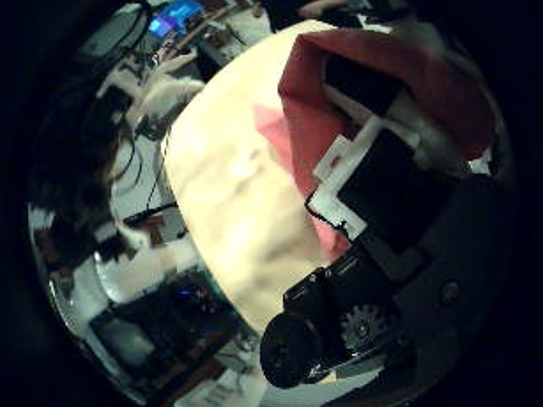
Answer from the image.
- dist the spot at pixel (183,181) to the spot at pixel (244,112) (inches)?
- 10.4 inches
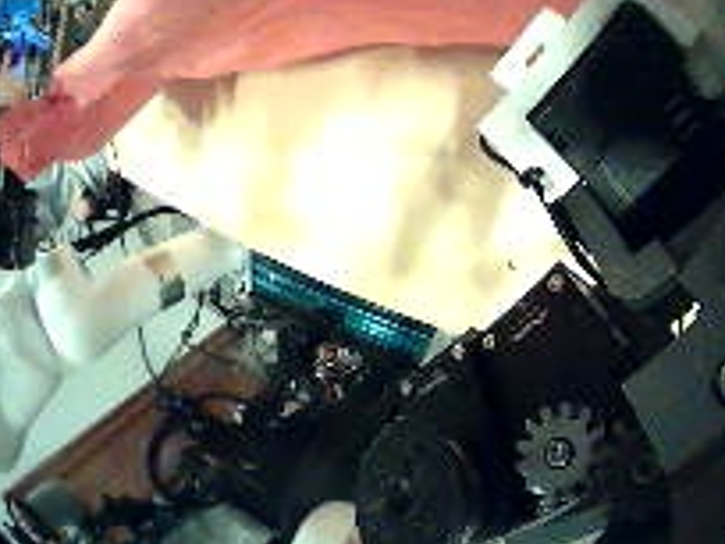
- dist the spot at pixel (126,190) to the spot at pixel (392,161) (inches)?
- 58.5 inches
